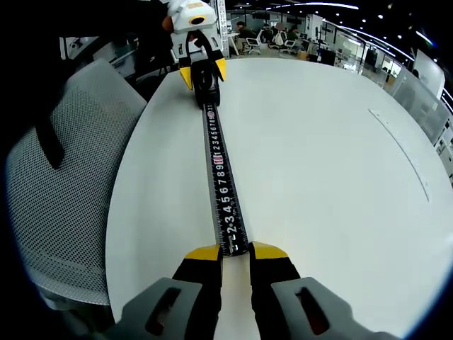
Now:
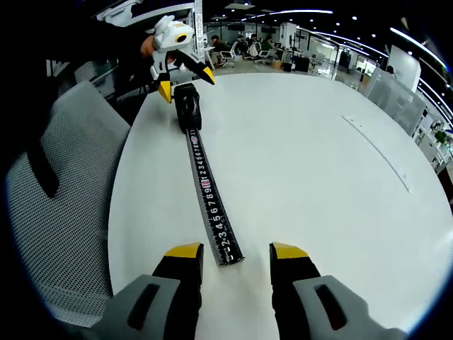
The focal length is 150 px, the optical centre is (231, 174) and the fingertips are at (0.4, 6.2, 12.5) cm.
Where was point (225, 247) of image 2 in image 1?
[230, 235]
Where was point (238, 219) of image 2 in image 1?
[249, 203]
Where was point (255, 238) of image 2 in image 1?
[266, 227]
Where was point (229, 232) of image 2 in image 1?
[238, 218]
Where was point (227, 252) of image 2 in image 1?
[232, 241]
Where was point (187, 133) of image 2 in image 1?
[203, 108]
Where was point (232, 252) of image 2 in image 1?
[237, 241]
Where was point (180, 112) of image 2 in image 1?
[197, 87]
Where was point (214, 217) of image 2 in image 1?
[222, 197]
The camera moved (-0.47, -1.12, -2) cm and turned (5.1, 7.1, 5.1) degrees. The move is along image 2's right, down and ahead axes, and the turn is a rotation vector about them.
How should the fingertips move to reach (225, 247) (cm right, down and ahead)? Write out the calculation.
Same point in image 1: (230, 235)
Lens distortion: small
With the camera's turn undone = (230, 235) rotated by (-5.1, -7.1, -5.1) degrees = (217, 252)
Disparity in x = 217 − 225 = -8 px, too small to triangulate
Depth by eye ≈ 13.5 cm
Right of the camera ≈ -0.6 cm
Down from the camera ≈ 7.2 cm
From the fingertips = (right, down, depth) − fingertips = (-0.6, 7.2, 13.5) − (0.4, 6.2, 12.5) = (-1.0, 1.0, 1.0) cm
If I closed now, would that point be between the fingertips? maybe
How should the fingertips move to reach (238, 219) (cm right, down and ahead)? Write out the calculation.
Same point in image 1: (249, 203)
Lens distortion: small
With the camera's turn undone = (249, 203) rotated by (-5.1, -7.1, -5.1) degrees = (234, 216)
Disparity in x = 234 − 238 = -4 px, too small to triangulate
Depth by eye ≈ 16.9 cm
Right of the camera ≈ 0.7 cm
Down from the camera ≈ 5.3 cm
From the fingertips = (right, down, depth) − fingertips = (0.7, 5.3, 16.9) − (0.4, 6.2, 12.5) = (0.3, -0.9, 4.4) cm
If I closed now, would that point be between the fingertips? no
